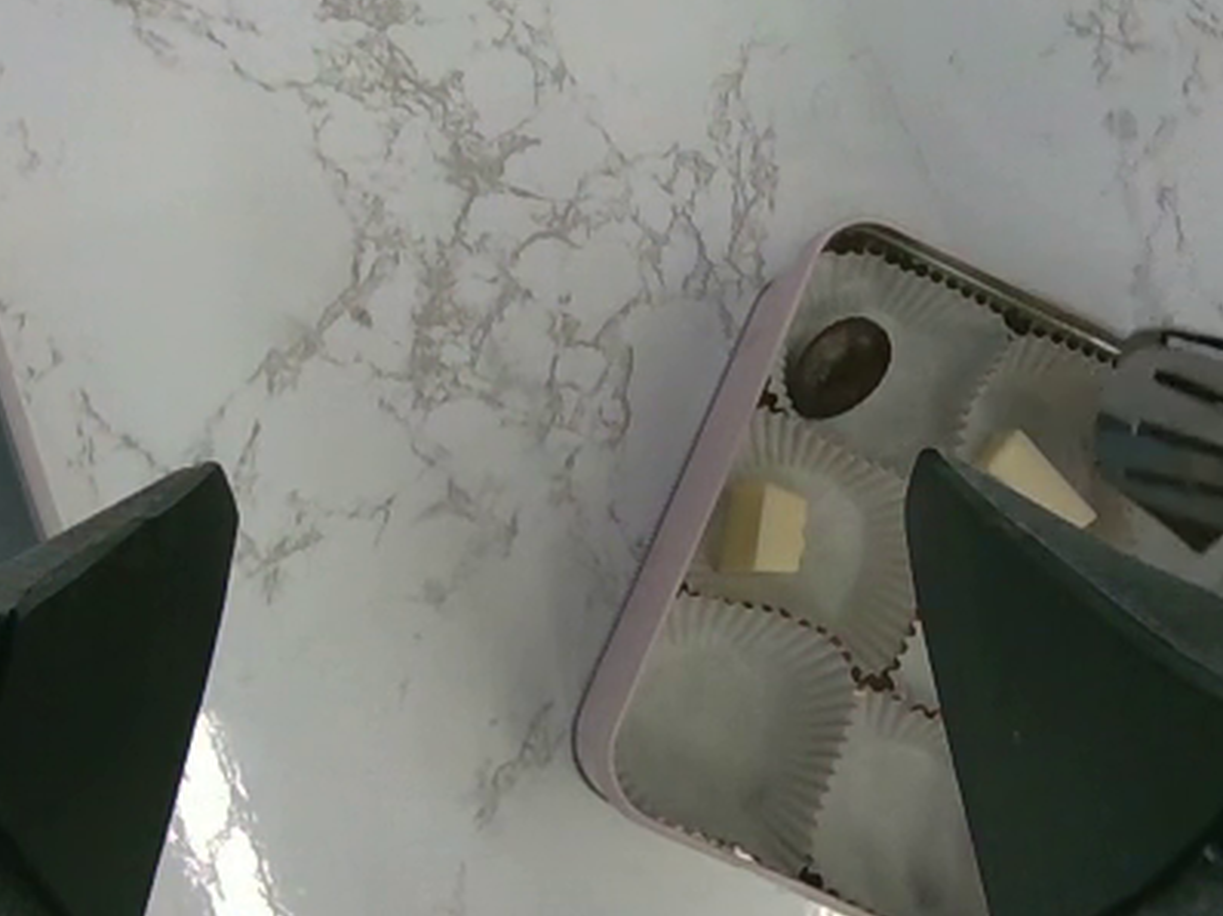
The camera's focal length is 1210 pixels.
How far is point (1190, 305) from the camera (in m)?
0.422
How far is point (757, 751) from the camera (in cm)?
35.3
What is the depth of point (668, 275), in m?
0.397
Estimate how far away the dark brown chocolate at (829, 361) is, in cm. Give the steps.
Real size: about 2.5 cm
Opposite edges: (808, 340), (865, 396)
Size in the image = sqrt((865 - 808)^2 + (396 - 340)^2) = 80 px
Distance = focal length * real size / size in the image = 1210 * 2.5 / 80 = 37.8 cm
